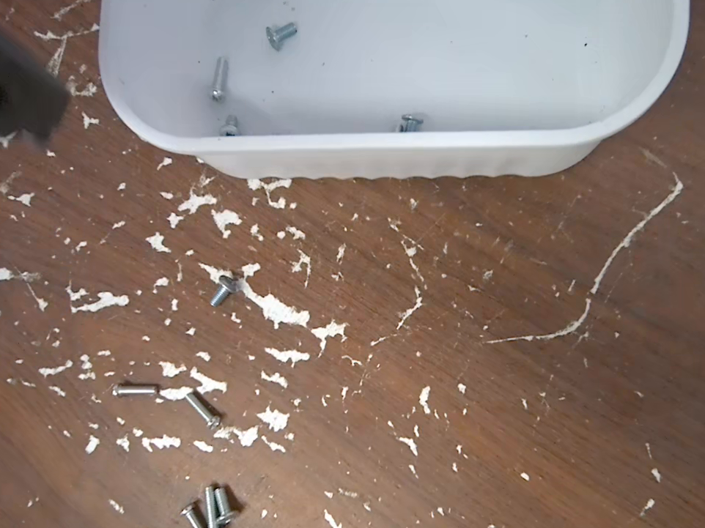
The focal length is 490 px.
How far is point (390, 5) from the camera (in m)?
0.270
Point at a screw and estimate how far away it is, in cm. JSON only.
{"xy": [190, 510], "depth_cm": 25.2}
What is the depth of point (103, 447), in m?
0.267
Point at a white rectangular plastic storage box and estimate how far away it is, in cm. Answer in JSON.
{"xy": [488, 9], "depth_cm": 26.3}
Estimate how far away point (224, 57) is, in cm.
27.9
